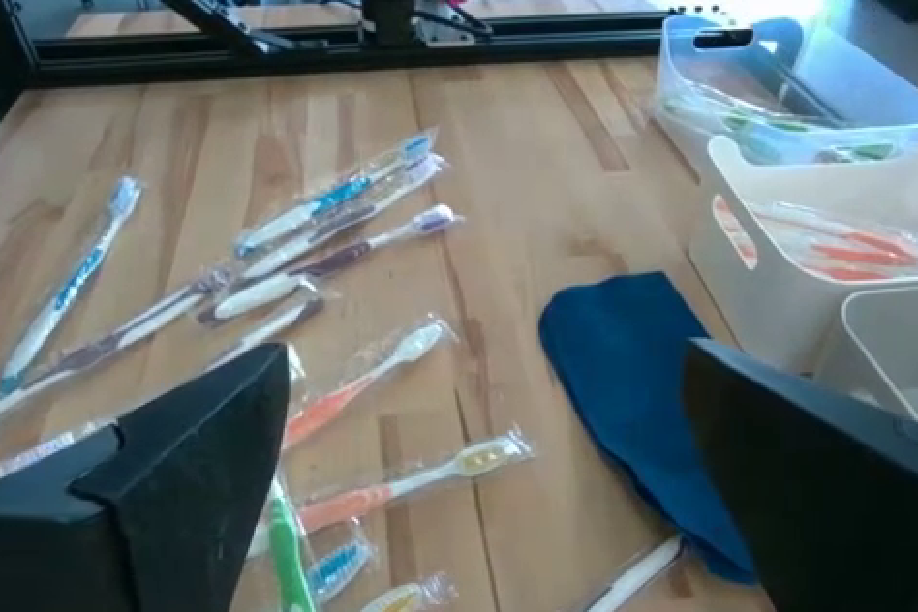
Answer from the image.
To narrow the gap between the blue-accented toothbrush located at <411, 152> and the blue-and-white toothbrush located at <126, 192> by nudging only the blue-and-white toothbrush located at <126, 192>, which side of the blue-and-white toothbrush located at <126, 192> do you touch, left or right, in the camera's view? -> left
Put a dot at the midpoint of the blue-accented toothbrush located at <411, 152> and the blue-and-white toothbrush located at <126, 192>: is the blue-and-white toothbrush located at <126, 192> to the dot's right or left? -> left
